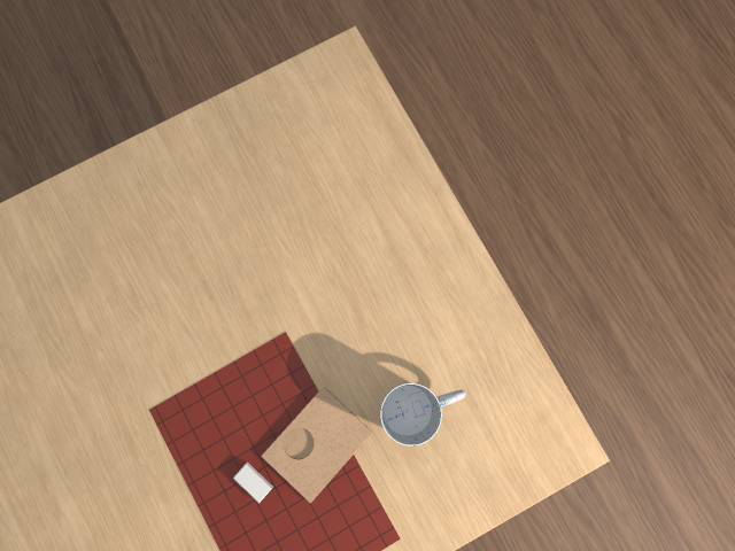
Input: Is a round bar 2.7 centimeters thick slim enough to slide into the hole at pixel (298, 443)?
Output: Yes
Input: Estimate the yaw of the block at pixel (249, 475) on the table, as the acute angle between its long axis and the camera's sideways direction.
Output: 42°
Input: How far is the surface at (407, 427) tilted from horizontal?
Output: 0°
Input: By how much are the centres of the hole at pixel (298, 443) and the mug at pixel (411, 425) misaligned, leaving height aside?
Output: 14.9 centimeters
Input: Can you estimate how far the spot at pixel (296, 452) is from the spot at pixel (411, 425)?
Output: 15.5 centimeters
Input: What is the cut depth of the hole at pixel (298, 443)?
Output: 0.7 centimeters
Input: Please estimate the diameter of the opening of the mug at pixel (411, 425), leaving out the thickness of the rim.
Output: 7.1 centimeters
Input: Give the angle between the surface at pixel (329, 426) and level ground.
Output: 0°
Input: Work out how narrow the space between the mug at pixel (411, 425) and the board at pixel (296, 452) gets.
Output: 1.9 centimeters
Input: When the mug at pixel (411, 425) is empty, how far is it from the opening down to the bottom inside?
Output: 7.8 centimeters
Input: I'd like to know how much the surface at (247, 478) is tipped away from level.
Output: 1°
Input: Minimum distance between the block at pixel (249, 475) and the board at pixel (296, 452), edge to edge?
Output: 1.9 centimeters
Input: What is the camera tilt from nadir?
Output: 9°
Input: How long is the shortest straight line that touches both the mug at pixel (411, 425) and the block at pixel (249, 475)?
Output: 16.6 centimeters
